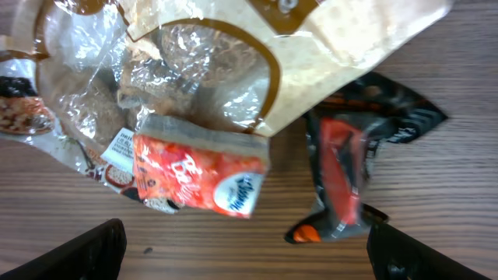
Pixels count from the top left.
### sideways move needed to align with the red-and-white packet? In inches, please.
left by 0.9 in

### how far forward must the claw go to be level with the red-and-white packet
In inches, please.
about 1.4 in

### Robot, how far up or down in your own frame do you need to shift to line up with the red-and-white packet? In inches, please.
up by 0.3 in

